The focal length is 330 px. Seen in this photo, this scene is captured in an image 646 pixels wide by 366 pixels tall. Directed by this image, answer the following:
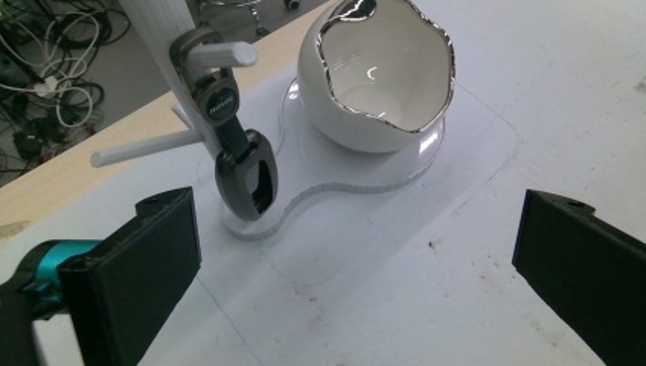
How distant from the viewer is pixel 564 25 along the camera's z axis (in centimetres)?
43.5

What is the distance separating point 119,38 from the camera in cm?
125.8

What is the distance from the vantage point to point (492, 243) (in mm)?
295

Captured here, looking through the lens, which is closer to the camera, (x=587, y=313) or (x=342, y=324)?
(x=587, y=313)

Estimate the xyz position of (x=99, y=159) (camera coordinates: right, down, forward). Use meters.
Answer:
(-0.096, -0.010, 0.141)

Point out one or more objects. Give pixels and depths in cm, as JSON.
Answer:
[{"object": "watch", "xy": [243, 163], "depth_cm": 18.9}, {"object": "egg-shaped bowl", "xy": [386, 72], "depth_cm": 32.1}]

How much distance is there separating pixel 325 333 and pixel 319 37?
22.6 centimetres

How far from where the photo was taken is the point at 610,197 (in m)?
0.320

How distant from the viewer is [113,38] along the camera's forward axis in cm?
124.9

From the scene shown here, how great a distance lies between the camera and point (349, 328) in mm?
259

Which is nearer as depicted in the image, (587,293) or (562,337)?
(587,293)

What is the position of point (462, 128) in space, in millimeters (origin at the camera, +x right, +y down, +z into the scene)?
(150, -56, 350)

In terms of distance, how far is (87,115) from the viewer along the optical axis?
1092 millimetres

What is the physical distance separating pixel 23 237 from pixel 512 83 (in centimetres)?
52.0

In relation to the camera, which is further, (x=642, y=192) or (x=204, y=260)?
(x=642, y=192)

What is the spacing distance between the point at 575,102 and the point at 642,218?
5.54 inches

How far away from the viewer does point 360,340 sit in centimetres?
25.5

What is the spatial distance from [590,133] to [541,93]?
0.066 m
